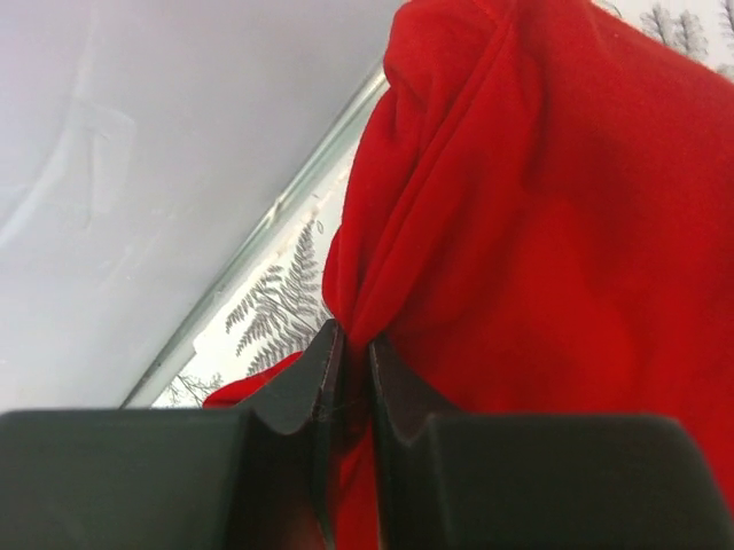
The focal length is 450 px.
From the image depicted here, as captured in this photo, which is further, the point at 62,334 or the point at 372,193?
the point at 62,334

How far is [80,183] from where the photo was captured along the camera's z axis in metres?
0.194

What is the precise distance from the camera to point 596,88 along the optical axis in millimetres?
143

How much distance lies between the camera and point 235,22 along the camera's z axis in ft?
0.569

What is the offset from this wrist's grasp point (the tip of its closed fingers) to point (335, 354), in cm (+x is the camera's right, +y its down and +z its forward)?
(-0.4, 0.1, -3.6)

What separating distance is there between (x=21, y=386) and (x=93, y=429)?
11.19 inches

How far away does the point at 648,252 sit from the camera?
5.78 inches

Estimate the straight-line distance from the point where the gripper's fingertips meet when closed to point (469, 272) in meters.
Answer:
0.044

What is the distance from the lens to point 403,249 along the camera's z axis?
5.48 inches

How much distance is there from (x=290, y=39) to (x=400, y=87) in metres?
0.073

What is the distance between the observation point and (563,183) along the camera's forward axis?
5.91 inches

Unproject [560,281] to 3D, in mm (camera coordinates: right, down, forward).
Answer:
(68, 1, 151)

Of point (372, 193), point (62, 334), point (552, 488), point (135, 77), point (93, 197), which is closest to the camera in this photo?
point (552, 488)

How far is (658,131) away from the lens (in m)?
0.139

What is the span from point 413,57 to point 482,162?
0.133 feet

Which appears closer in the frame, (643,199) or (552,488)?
(552,488)

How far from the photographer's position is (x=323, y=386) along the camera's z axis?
0.091 meters

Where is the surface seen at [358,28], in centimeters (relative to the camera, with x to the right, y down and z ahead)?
(0.0, -11.2, 19.9)

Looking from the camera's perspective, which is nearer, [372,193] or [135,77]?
[372,193]

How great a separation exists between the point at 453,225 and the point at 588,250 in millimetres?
47

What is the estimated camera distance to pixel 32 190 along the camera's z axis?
0.619 feet

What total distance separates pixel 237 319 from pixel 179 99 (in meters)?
0.104

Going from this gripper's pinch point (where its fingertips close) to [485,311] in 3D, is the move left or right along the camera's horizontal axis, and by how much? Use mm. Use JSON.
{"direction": "right", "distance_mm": 45}

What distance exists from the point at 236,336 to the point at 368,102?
0.130m

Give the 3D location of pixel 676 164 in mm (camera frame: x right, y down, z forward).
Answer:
(99, -36, 138)

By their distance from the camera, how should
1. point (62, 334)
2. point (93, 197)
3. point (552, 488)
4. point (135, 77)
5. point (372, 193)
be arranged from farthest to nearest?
point (62, 334)
point (93, 197)
point (135, 77)
point (372, 193)
point (552, 488)

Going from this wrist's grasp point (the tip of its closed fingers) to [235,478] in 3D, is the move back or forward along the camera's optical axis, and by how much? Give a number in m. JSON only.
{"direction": "back", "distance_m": 0.112}
